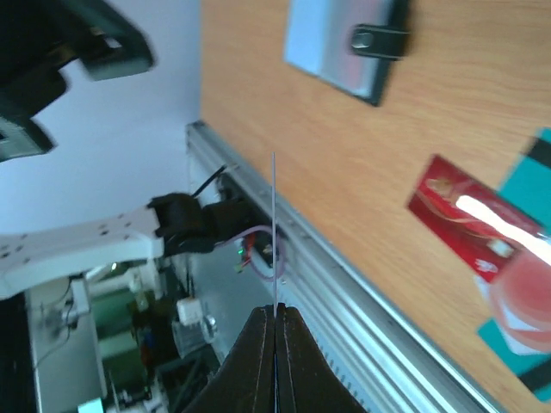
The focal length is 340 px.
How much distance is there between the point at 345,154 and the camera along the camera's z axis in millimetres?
334

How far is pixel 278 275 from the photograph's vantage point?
19.63 inches

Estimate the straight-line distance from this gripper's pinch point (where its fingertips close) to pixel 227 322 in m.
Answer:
0.728

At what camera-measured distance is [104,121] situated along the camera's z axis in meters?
0.668

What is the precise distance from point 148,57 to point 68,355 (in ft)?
3.242

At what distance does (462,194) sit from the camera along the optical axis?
0.236 m

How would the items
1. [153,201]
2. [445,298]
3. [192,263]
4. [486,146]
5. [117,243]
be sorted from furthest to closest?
[192,263]
[153,201]
[117,243]
[445,298]
[486,146]

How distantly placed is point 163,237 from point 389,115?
321 mm

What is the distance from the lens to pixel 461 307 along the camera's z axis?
0.255m

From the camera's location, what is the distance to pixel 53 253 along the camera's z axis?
398mm

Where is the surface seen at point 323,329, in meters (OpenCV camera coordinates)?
(0.063, 0.158, 0.423)

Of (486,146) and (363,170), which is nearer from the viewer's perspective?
(486,146)

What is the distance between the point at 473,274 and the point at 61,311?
982 millimetres

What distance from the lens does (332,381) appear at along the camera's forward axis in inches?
2.23

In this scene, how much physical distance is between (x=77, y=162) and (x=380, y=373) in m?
0.662

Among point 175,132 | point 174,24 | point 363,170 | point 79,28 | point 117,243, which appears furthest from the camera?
point 175,132

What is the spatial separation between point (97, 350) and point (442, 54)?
1.081 meters

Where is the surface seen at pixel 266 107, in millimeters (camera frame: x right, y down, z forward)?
(-9, -129, 450)

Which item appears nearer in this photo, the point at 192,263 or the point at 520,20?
the point at 520,20

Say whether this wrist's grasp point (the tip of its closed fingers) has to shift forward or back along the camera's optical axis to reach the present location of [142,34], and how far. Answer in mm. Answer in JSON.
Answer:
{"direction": "forward", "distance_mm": 42}

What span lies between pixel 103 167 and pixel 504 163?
0.717 m

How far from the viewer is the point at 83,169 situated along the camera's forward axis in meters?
0.697

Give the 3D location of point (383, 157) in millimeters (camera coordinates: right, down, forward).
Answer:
(96, -41, 293)

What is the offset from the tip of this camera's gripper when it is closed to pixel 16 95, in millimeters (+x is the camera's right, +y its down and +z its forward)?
(-130, -89, 74)

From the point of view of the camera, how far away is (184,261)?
1.053 m

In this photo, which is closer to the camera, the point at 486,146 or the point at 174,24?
the point at 486,146

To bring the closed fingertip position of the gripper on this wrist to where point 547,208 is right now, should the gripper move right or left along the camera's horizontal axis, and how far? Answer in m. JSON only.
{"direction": "right", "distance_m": 0.158}
